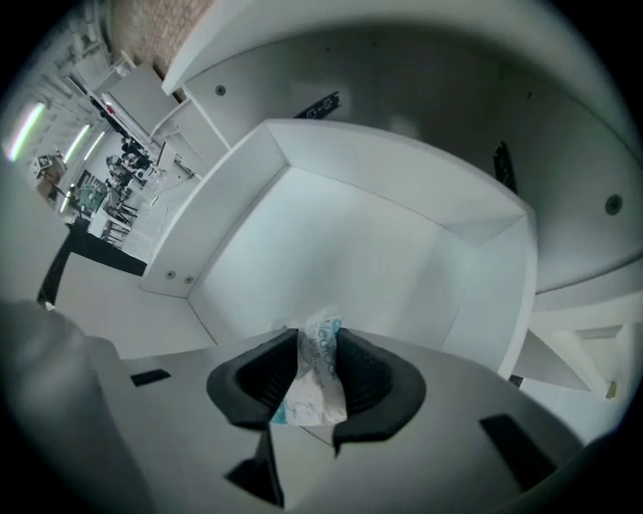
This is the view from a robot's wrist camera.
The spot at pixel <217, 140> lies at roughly 50.5 cm from the camera.
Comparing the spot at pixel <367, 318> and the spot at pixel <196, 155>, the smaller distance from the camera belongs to the spot at pixel <367, 318>.
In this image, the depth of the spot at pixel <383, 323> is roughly 21.2 cm.
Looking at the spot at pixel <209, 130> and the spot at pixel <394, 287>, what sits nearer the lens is the spot at pixel <394, 287>.
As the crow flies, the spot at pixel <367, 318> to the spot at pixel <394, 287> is 6.6 cm.
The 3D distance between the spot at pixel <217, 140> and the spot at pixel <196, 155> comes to 11.6 cm.
